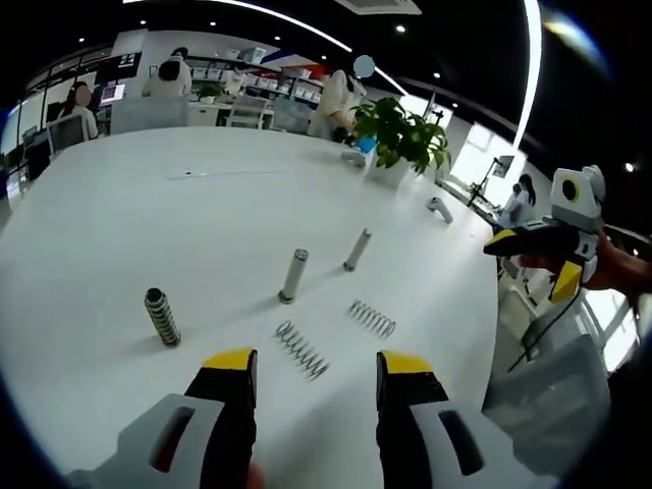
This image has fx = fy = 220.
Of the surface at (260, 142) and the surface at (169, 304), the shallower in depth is the surface at (169, 304).
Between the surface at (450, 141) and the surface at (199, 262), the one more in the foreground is the surface at (199, 262).
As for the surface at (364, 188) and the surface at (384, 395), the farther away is the surface at (364, 188).
